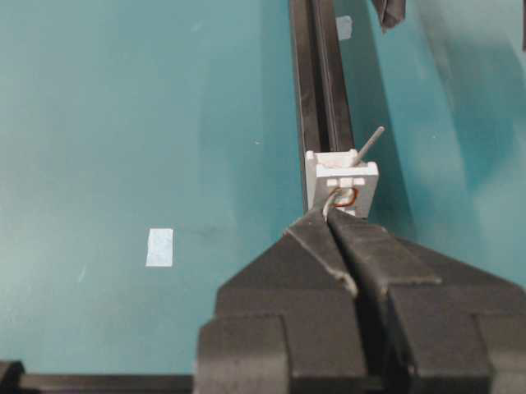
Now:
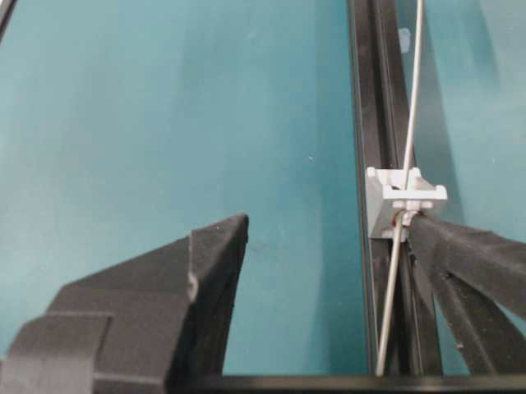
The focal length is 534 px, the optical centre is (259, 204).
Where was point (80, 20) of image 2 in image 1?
[26, 18]
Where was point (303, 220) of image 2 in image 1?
[251, 206]
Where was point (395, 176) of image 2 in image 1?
[333, 157]
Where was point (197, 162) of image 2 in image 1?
[146, 154]
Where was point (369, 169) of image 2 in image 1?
[308, 153]
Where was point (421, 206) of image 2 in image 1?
[354, 183]
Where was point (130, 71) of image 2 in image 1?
[77, 67]
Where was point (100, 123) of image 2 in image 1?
[48, 119]
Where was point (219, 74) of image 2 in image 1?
[167, 68]
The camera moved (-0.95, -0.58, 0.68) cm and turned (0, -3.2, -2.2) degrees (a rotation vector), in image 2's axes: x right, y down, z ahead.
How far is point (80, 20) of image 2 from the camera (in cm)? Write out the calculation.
Match in image 1: (26, 18)
Lens distortion: small
Corrected for the turn = (26, 18) rotated by (0, 3.2, 2.2) degrees = (68, 14)
Parallax in x = 68 − 80 = -12 px
Pixels from centre = 68 − 259 = -191 px
Depth = (focal length × move right − pixels from centre × move ahead) / parallax = (534 × (-0.95) − (-191) × 0.68) / (-12) = (-507.3 − (-129.88)) / (-12) = -377.42 / (-12) = 31.5 cm
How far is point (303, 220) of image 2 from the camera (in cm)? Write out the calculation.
Match in image 1: (251, 206)
Lens distortion: small
Corrected for the turn = (251, 206) rotated by (0, 3.2, 2.2) degrees = (281, 206)
Parallax in x = 281 − 303 = -22 px
Pixels from centre = 281 − 259 = 22 px
Depth = (focal length × move right − pixels from centre × move ahead) / parallax = (534 × (-0.95) − 22 × 0.68) / (-22) = (-507.3 − 14.96) / (-22) = -522.26 / (-22) = 23.7 cm
